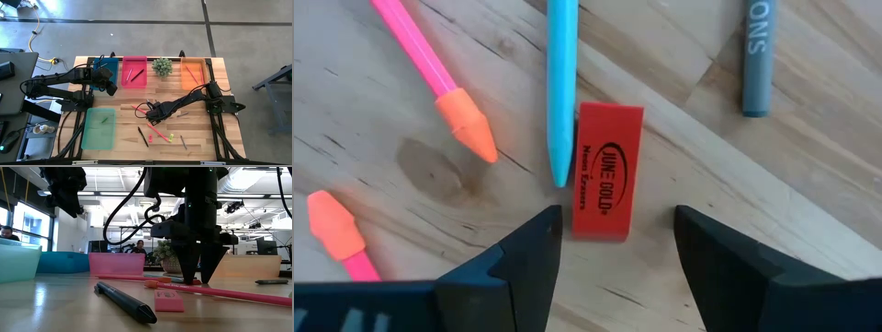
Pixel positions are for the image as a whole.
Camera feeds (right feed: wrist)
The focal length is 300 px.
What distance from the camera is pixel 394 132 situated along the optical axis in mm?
101

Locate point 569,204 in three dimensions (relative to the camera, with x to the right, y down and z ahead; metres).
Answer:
(-0.009, 0.014, 0.108)

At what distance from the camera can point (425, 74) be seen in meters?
0.090

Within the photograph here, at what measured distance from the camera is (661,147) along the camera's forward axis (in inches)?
4.05

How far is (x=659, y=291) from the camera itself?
0.119 meters

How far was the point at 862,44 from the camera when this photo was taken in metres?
0.094

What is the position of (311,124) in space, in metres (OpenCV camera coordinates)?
(-0.096, -0.014, 0.100)

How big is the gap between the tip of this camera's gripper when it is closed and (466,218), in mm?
58

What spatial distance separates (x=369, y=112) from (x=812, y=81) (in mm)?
148

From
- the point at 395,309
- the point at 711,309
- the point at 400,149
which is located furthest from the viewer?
the point at 400,149

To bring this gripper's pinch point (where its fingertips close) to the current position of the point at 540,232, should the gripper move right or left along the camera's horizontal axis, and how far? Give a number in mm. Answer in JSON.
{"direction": "left", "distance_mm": 25}

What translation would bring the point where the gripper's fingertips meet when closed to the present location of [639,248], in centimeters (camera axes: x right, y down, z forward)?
(0.7, 1.3, 0.4)

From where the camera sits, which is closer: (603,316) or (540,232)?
(540,232)

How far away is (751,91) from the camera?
0.307 ft

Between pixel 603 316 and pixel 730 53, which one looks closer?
pixel 730 53

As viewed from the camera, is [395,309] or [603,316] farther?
[603,316]

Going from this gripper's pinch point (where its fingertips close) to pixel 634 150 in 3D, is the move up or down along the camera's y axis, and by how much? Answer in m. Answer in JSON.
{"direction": "up", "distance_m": 0.024}

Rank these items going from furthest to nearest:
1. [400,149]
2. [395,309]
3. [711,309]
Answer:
1. [400,149]
2. [711,309]
3. [395,309]

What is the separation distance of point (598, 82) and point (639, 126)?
0.065 ft

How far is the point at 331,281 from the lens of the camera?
0.117 m

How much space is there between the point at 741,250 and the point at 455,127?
88mm

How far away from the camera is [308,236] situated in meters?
0.111

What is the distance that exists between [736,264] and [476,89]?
0.091 meters

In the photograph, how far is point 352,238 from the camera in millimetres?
107

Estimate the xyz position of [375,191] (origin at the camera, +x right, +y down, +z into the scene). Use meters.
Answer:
(-0.079, 0.009, 0.107)

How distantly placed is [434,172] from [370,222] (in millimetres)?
33

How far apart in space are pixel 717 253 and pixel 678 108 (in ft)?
0.157
